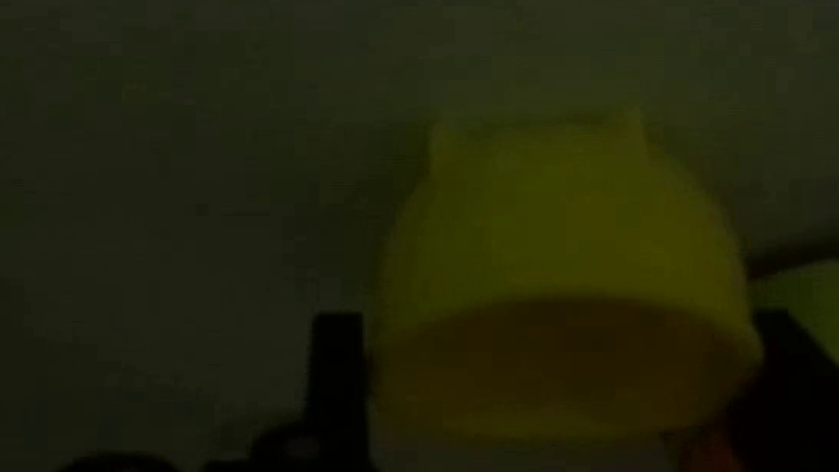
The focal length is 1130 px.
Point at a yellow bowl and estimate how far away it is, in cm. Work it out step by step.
Pixel: (566, 329)
Endpoints: (379, 294), (741, 264)
Apparent size = √((741 − 379)² + (294 − 264)²) = 363 px
Real size ≈ 4.9 cm
Depth = focal length × real size ÷ apparent size = 1130 × 4.9 ÷ 363 = 15.3 cm
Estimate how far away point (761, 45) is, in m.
0.150
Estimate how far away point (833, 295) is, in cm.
18.7
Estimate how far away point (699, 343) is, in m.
0.154
